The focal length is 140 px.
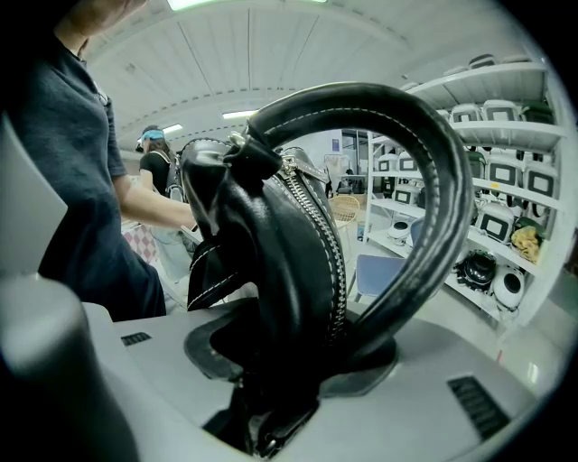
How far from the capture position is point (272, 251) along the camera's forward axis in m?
0.064

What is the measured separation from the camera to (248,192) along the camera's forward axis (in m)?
0.068

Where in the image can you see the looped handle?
[433,198]

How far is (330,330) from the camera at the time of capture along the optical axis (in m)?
0.063
